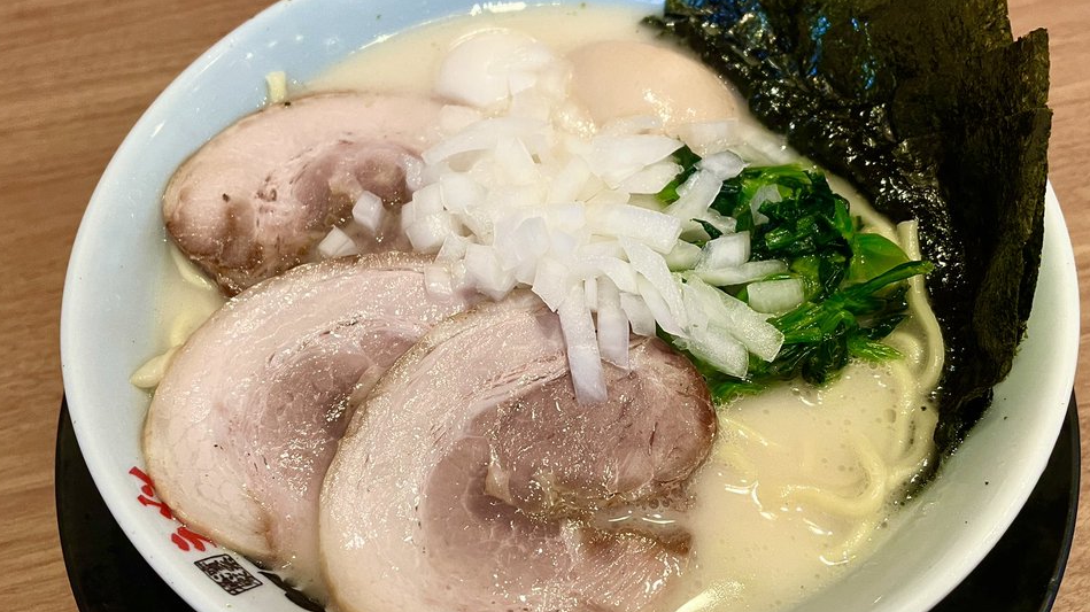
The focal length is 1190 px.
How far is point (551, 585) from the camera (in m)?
0.237
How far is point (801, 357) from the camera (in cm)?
27.0
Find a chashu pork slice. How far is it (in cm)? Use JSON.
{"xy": [510, 500], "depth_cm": 24.4}
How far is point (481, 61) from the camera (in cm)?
32.3
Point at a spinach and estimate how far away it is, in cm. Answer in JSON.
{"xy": [825, 272], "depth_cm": 27.7}
